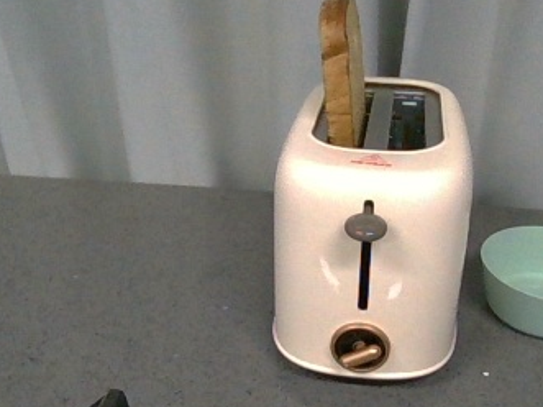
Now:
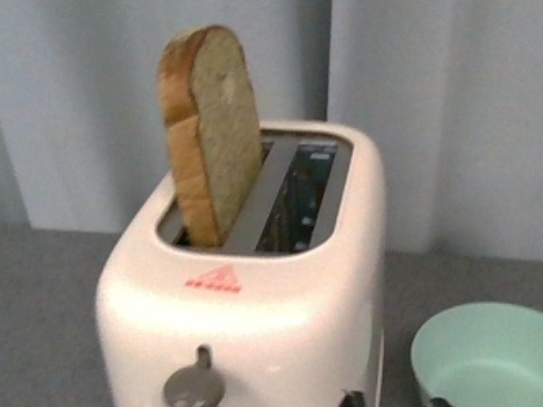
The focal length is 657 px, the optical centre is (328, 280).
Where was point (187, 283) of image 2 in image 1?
[351, 161]
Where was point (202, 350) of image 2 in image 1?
[368, 203]
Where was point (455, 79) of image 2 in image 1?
[502, 55]
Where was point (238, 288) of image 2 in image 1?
[390, 164]
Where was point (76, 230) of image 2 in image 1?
[172, 185]
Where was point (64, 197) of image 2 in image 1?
[166, 155]
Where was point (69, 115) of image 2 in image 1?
[181, 82]
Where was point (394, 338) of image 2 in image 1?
hidden
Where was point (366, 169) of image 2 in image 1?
[454, 107]
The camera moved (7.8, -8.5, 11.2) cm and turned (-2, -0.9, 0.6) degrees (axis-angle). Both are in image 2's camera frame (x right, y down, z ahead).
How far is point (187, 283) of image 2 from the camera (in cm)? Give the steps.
Same point in image 1: (351, 161)
Lens distortion: small
With the camera's turn undone = (351, 161) rotated by (2, 0.9, -0.6) degrees = (360, 137)
Shift in x = 360 - 187 = 173 px
Pixels from centre = 360 - 328 = 32 px
Depth = (focal length * move right - pixels from centre * move ahead) / shift = (657 * 7.8 - 32 * 11.2) / 173 = (5124.6 - 358.4) / 173 = 4766.2 / 173 = 27.6 cm
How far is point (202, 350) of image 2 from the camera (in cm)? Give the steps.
Same point in image 1: (368, 203)
Lens distortion: small
With the camera's turn undone = (368, 203) rotated by (2, 0.9, -0.6) degrees = (378, 179)
Shift in x = 378 - 202 = 176 px
Pixels from centre = 378 - 328 = 50 px
Depth = (focal length * move right - pixels from centre * move ahead) / shift = (657 * 7.8 - 50 * 11.2) / 176 = (5124.6 - 560) / 176 = 4564.6 / 176 = 25.9 cm
